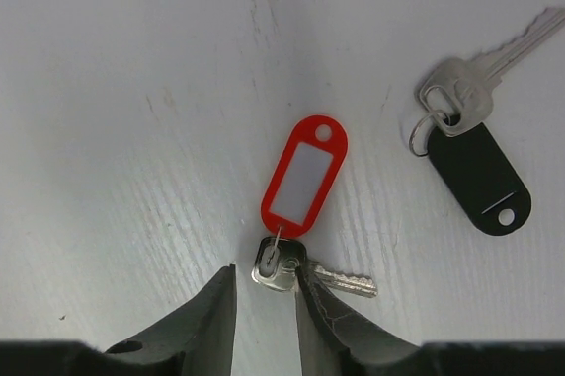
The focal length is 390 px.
longest dimension the red tag at pixel (x=315, y=150)
Measure in meters.
=> The real-world length of the red tag at pixel (x=315, y=150) comes to approximately 0.047 m.
width of the red tag at pixel (x=315, y=150)? Measure in meters.
=> Edge to edge, the red tag at pixel (x=315, y=150) spans 0.022 m.
camera to the black tag at pixel (x=471, y=164) distance pls
Measure in meters.
=> The distance from the camera to the black tag at pixel (x=471, y=164) is 0.140 m.
